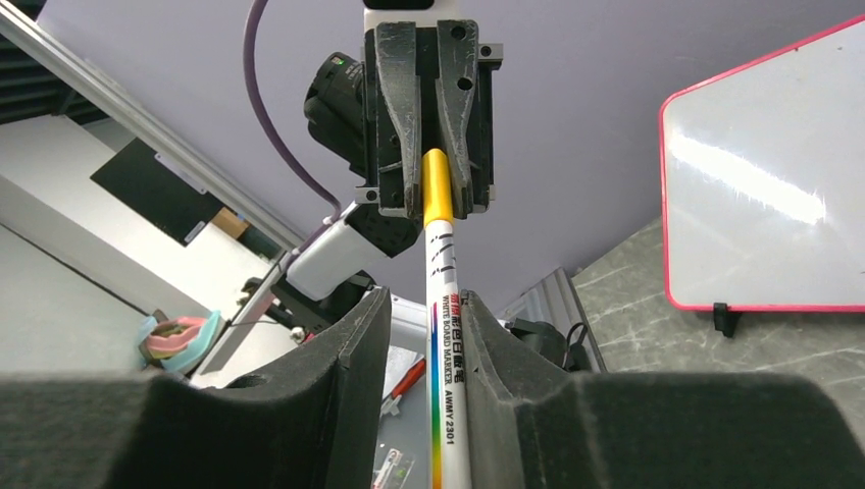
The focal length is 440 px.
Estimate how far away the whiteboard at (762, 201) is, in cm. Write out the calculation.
Physical size: about 27.5 cm
Edges: (762, 58), (762, 309)
Size in pixels = 309 - 58 = 251 px
Distance from the camera = focal length * physical size / size in pixels = 440 * 27.5 / 251 = 48.2 cm
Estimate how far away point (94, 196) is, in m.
3.07
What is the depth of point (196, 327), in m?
2.94
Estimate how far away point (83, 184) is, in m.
3.06
